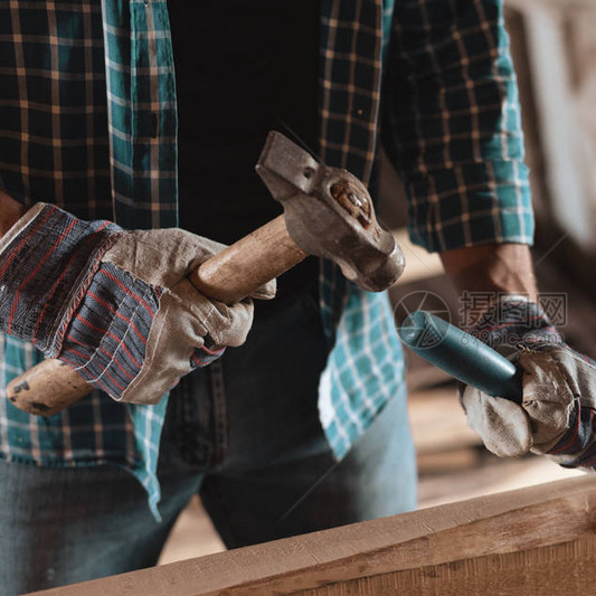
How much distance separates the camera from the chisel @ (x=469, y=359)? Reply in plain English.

Approximately 1102 millimeters.

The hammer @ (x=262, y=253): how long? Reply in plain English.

Roughly 330 millimeters at its longest.

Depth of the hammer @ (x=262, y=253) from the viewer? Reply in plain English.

Estimated at 1093 millimeters.

